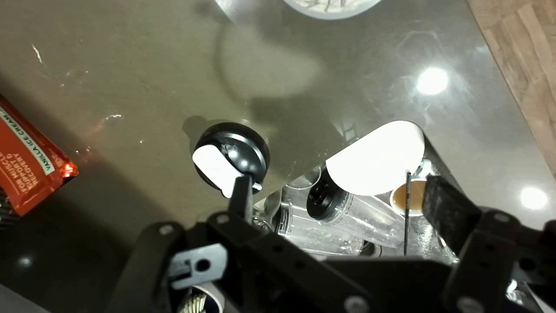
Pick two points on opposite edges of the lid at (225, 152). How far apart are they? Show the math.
Real size ≈ 9.4 cm
Edges: (202, 134), (262, 181)
Size in pixels = √((262 - 202)² + (181 - 134)²) = 76 px
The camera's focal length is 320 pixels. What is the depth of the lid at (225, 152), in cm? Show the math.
Depth = focal length × real size / size in pixels = 320 × 9.4 / 76 = 39.6 cm
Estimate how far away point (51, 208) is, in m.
0.497
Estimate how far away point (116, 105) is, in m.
0.393
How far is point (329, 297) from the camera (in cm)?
7.1
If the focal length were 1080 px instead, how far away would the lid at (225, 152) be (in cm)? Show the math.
Depth = focal length × real size / size in pixels = 1080 × 9.4 / 76 = 133.6 cm
